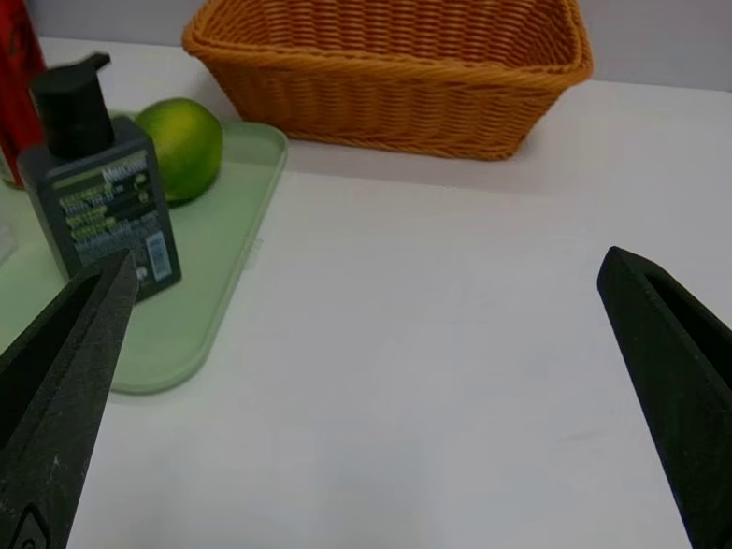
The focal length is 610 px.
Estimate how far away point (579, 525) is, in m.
0.268
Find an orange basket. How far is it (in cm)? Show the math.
Position in the image: (414, 76)
Opposite edges: (186, 49), (590, 73)
Span in the image = √((590 − 186)² + (73 − 49)²) = 405 px
True span ≈ 27.0 cm
Distance = focal length × true span / span in the image = 610 × 27.0 / 405 = 40.7 cm
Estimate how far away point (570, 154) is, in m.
0.481
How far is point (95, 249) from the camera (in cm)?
32.1
